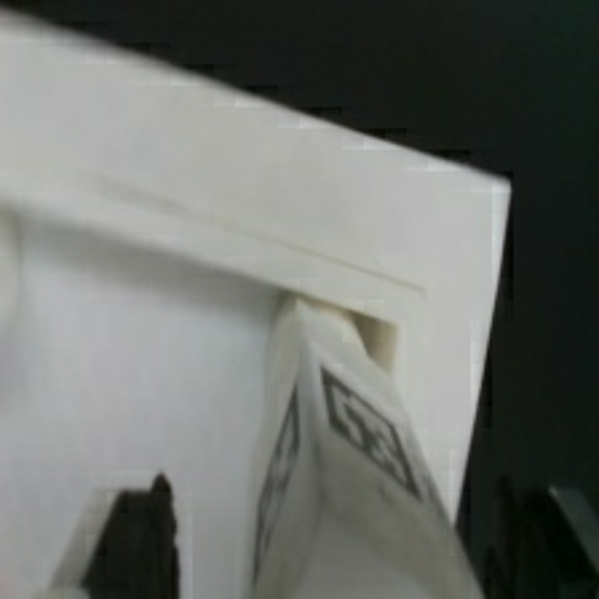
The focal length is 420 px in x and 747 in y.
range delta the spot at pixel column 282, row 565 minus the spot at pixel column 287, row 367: -0.039 m
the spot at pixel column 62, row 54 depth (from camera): 0.107 m
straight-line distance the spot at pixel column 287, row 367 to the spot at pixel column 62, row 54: 0.072 m
